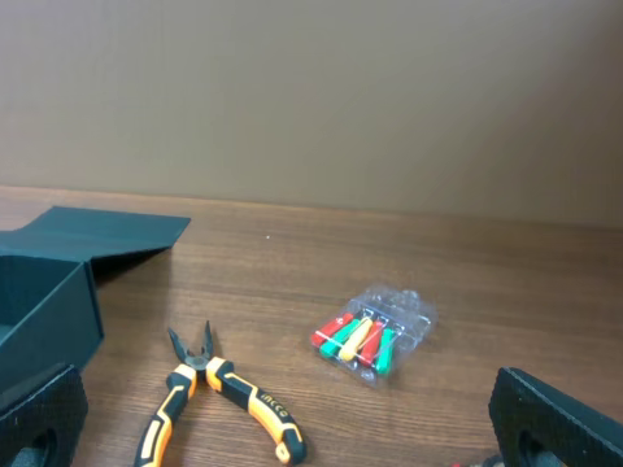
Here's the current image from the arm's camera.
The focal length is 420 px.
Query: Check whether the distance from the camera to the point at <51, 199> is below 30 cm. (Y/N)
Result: N
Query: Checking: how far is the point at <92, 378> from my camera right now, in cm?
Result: roughly 31.7 cm
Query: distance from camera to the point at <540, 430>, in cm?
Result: roughly 8.0 cm
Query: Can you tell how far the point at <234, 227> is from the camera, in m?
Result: roughly 0.559 m
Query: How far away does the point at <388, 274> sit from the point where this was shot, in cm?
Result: roughly 48.6 cm
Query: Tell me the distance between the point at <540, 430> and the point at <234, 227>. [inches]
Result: roughly 19.8 in
